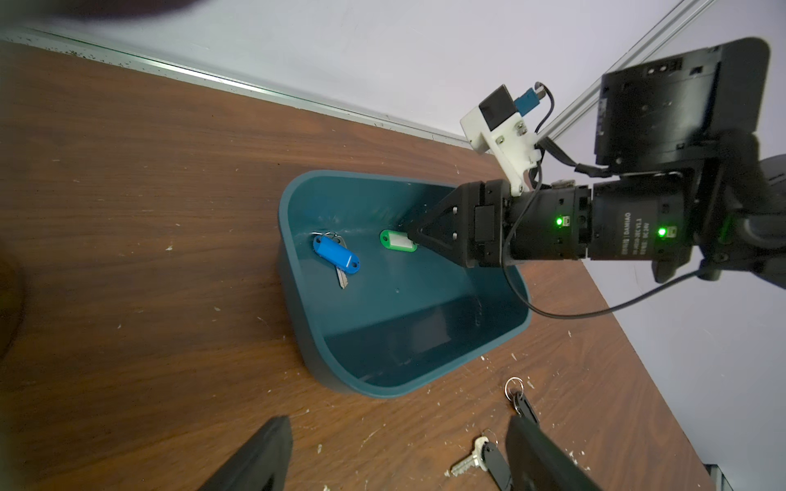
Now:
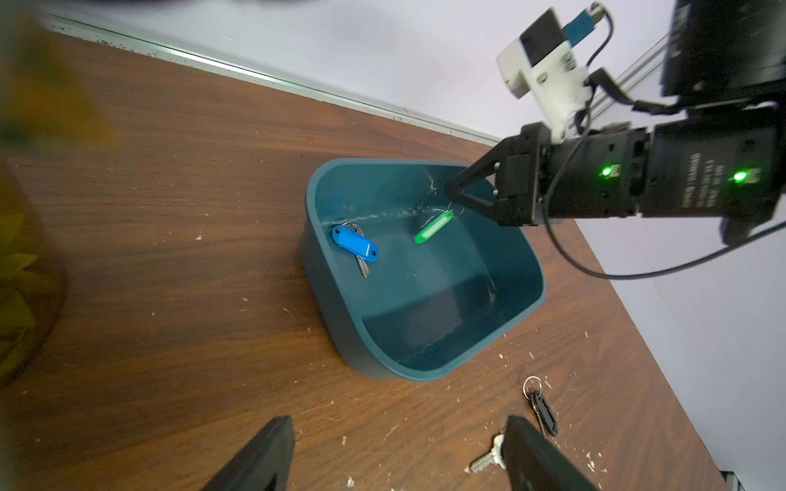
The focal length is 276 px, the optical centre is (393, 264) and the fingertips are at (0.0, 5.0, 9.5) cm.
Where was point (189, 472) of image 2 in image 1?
[156, 487]
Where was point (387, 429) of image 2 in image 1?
[364, 435]
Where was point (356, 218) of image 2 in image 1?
[339, 230]
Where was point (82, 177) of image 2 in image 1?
[45, 190]
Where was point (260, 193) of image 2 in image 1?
[235, 202]
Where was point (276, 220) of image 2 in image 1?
[251, 228]
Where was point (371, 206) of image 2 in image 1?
[352, 219]
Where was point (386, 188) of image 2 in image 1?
[364, 201]
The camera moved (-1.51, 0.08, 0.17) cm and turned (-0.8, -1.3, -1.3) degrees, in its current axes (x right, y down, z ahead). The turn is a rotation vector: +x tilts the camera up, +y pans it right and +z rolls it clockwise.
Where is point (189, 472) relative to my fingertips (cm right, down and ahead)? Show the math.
In image 1: (156, 487)
Lens distortion: small
Without the rotation = (156, 487) rotated by (0.8, 1.3, 1.3) degrees = (164, 471)
Disparity in x = 164 - 189 = -25 px
Pixels from centre = 164 - 393 = -229 px
Depth = (focal length * move right - pixels from centre * move ahead) / disparity = (276 * (-1.51) - (-229) * 0.17) / (-25) = (-416.76 - (-38.93)) / (-25) = -377.83 / (-25) = 15.1 cm
Right of the camera ~ -11.3 cm
Down from the camera ~ 10.7 cm
Offset = (right, down, depth) - fingertips = (-11.3, 10.7, 15.1) - (0.0, 5.0, 9.5) = (-11.3, 5.7, 5.6) cm
Is that point where the fingertips would close? no
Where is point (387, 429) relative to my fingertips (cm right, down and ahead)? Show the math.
In image 1: (364, 435)
Lens distortion: small
Without the rotation = (364, 435) rotated by (0.8, 1.3, 1.3) degrees = (367, 429)
Disparity in x = 367 - 387 = -20 px
Pixels from centre = 367 - 393 = -26 px
Depth = (focal length * move right - pixels from centre * move ahead) / disparity = (276 * (-1.51) - (-26) * 0.17) / (-20) = (-416.76 - (-4.42)) / (-20) = -412.34 / (-20) = 20.6 cm
Right of the camera ~ -0.5 cm
Down from the camera ~ 11.4 cm
Offset = (right, down, depth) - fingertips = (-0.5, 11.4, 20.6) - (0.0, 5.0, 9.5) = (-0.5, 6.4, 11.1) cm
Is that point where the fingertips would close? no
